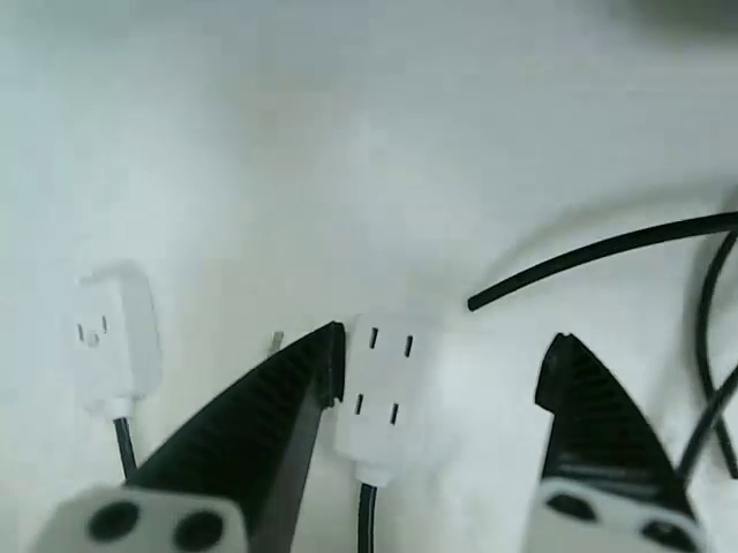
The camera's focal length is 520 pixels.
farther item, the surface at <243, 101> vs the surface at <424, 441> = surface at <243, 101>
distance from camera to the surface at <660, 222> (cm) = 17.9
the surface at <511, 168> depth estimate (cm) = 20.2
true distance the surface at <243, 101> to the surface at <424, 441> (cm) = 18.0
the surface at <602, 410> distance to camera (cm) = 10.1
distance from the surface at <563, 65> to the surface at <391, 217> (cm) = 8.8
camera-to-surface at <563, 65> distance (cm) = 20.3
